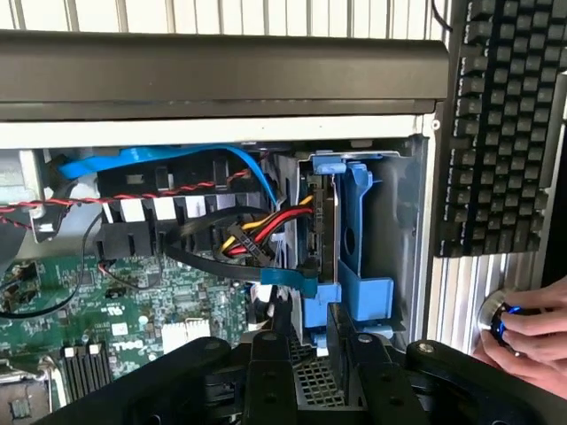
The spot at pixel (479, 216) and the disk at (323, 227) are 23.2 cm apart.
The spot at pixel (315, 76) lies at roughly 16.3 cm from the camera.
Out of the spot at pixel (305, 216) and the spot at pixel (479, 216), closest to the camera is the spot at pixel (305, 216).
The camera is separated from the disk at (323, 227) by 20.0 cm.
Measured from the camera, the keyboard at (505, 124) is 33.5 cm away.
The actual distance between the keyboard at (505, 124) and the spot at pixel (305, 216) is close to 25.7 cm.
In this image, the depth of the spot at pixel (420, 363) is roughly 9.9 cm.
